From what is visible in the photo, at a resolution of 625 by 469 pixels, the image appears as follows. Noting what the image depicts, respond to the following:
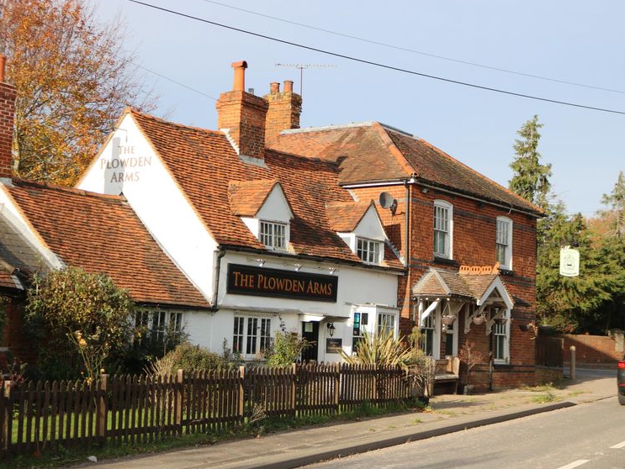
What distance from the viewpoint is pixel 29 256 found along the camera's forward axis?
55.3 feet

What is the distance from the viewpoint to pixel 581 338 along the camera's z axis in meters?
44.1

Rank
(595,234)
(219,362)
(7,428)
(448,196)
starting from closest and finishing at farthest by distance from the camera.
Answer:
(7,428) < (219,362) < (448,196) < (595,234)

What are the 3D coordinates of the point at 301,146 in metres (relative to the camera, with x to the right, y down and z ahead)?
(-0.40, -3.18, 29.77)

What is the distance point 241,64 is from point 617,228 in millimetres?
44273

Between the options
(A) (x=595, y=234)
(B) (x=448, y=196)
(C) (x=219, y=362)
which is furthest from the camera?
(A) (x=595, y=234)

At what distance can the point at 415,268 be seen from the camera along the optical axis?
2487 centimetres

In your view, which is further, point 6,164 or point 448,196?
point 448,196

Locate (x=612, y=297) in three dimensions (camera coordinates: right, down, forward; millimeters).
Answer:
(16087, 3356, 44227)

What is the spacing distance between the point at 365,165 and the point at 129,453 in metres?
16.2

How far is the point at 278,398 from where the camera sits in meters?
15.4

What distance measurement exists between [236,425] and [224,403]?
1.62ft

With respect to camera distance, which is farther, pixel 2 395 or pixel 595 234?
pixel 595 234

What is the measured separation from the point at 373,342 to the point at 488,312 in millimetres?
8818

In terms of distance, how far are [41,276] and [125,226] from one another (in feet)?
15.1

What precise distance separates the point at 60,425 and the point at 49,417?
0.67 ft

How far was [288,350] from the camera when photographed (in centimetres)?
1986

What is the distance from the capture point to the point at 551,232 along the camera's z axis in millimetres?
46967

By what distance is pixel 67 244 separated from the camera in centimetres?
1798

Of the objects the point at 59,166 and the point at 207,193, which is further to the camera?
the point at 59,166

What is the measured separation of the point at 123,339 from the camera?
53.7ft

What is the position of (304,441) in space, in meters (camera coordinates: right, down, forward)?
(-0.13, 3.47, 13.80)

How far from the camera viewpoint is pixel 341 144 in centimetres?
2891
